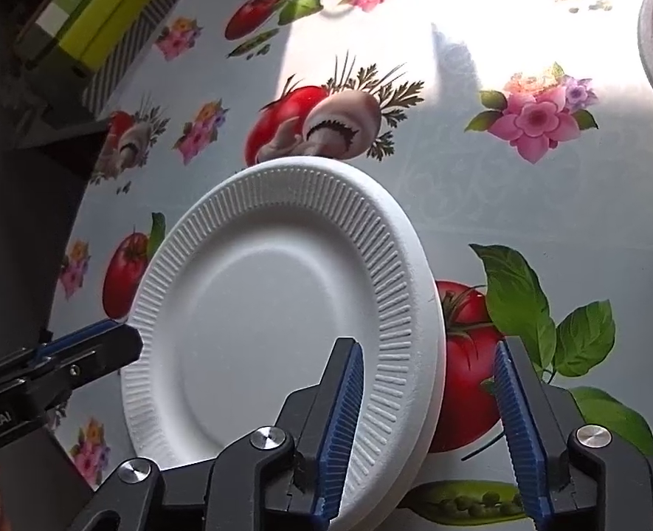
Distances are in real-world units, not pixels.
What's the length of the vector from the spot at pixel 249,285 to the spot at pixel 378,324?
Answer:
about 0.078 m
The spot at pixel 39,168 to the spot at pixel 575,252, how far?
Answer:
about 1.241 m
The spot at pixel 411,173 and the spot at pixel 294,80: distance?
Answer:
about 0.132 m
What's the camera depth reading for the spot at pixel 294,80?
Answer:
about 0.287 m
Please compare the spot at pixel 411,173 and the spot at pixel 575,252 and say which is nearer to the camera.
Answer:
the spot at pixel 575,252
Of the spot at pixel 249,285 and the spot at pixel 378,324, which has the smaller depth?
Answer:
the spot at pixel 378,324
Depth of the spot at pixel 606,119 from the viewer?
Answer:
about 0.158 m
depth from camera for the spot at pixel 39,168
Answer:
about 1.008 m
